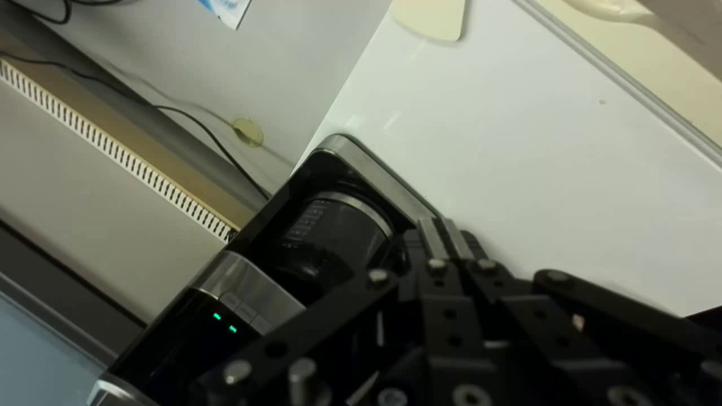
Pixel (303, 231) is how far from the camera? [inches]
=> around 18.4 in
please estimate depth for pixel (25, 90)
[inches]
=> around 28.5 in
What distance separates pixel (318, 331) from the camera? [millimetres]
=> around 96 mm
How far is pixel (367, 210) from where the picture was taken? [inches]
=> around 20.3 in
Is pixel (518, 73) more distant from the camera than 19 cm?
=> yep
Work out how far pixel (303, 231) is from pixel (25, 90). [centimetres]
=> around 62.7 cm
